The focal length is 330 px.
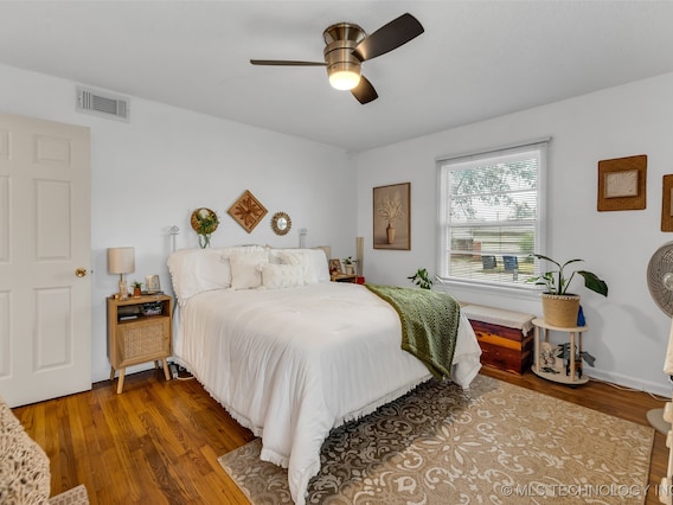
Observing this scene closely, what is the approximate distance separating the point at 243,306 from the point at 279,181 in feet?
7.23

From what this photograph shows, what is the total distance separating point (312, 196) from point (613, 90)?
331 centimetres

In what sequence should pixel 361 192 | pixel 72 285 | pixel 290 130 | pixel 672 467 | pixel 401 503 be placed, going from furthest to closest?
pixel 361 192 → pixel 290 130 → pixel 72 285 → pixel 401 503 → pixel 672 467

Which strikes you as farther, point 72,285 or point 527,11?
point 72,285

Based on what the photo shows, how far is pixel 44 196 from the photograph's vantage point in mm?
2569

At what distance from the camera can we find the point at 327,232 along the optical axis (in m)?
4.75

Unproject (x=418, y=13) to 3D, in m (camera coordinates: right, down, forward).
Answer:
(0.48, -1.39, 1.90)

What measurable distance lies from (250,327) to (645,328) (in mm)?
3200

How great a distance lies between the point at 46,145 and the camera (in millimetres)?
2565

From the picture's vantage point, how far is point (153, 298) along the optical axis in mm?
2887

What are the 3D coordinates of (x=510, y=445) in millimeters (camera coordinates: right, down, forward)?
(1066, 1183, 2000)

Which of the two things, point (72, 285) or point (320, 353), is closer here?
point (320, 353)

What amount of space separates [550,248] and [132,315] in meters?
4.03

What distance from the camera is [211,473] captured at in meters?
1.77

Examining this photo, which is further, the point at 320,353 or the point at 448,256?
the point at 448,256

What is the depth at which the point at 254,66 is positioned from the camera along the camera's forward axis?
8.26ft

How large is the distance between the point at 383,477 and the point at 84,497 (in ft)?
4.68

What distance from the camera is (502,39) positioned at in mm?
2148

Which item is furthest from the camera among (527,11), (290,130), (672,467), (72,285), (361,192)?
(361,192)

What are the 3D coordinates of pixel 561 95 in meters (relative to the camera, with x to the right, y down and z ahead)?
(2.07, -1.45, 3.00)

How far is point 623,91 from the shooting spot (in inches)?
110

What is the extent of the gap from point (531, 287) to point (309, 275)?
233 centimetres

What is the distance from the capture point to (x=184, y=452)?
1.95 metres
